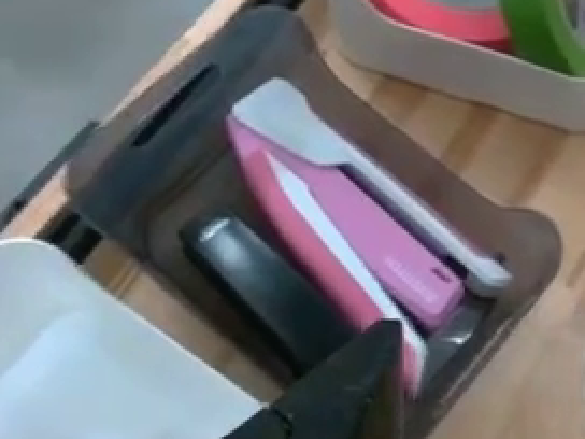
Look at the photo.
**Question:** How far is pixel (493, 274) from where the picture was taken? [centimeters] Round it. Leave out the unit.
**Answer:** 34

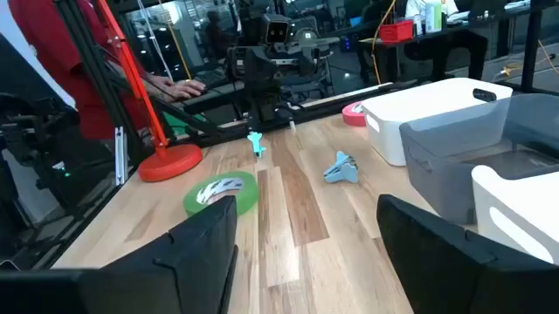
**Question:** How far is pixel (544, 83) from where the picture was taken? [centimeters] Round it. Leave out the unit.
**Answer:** 279

